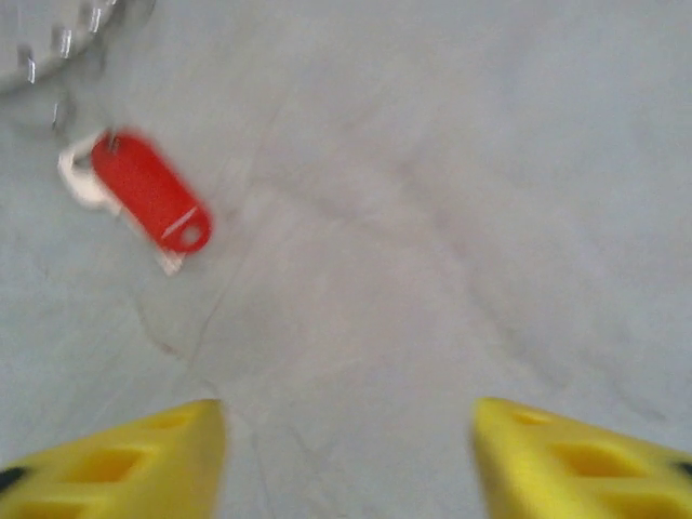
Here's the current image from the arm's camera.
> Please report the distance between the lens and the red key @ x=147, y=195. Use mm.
143
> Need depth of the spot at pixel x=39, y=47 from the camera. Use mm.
136
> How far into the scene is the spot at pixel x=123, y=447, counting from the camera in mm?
71
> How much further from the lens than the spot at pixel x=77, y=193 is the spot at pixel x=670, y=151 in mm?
120
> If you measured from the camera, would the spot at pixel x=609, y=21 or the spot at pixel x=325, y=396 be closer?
spot at pixel x=325, y=396
